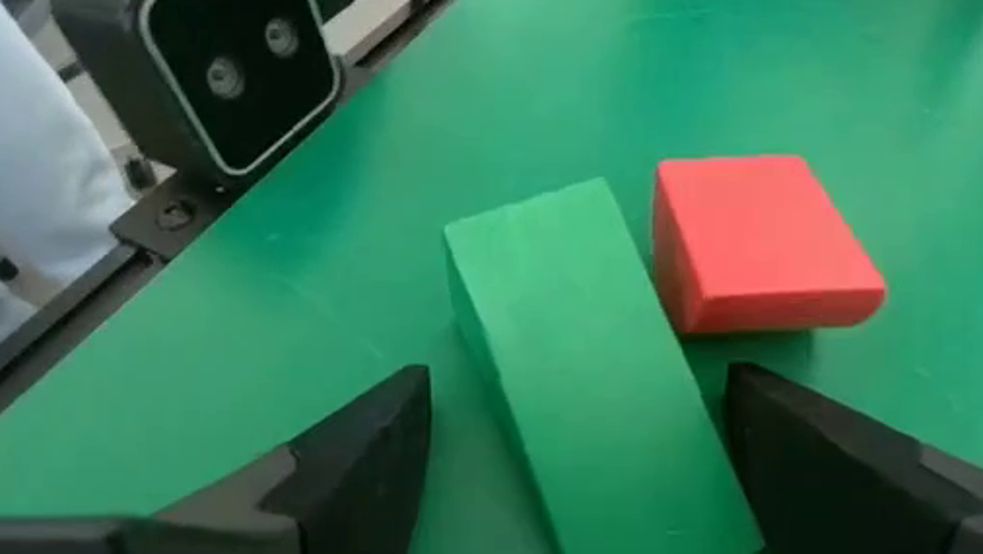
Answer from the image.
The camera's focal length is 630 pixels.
**If a tool sweeps the red block near (758, 245) leftward in the camera image, does the red block near (758, 245) get closer to the green block near (593, 395)?**
yes

**Pick the item nearer the photo's left edge: the green block near (593, 395) or the red block near (758, 245)?**
the green block

